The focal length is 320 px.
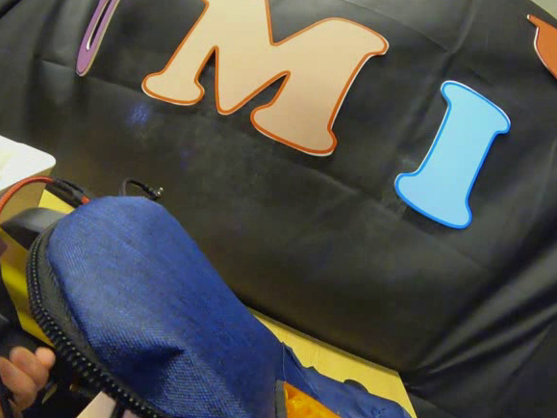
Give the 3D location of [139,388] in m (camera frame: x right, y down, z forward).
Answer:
(-0.043, 0.061, 0.072)

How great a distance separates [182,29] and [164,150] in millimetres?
286

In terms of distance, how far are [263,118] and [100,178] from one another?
1.176ft

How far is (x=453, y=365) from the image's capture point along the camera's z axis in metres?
0.523

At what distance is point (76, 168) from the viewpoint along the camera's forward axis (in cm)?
56.3

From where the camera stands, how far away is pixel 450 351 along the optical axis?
0.518 m

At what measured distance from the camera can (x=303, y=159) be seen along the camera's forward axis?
50.7 centimetres

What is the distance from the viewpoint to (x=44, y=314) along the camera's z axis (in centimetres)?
6.7

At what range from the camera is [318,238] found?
514mm

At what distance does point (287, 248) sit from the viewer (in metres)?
0.521

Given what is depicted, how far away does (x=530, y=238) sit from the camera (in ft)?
1.591

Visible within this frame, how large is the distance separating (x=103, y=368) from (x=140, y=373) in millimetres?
12

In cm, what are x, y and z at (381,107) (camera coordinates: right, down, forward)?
(17.6, -20.5, 48.9)

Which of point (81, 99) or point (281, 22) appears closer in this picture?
point (281, 22)

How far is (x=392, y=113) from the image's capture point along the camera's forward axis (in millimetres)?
490

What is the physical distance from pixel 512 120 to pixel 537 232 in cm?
27.0

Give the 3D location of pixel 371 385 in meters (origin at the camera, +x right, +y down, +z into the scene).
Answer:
(0.174, 0.355, 0.451)

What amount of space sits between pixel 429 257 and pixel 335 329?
0.764ft

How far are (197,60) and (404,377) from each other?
32.93 inches
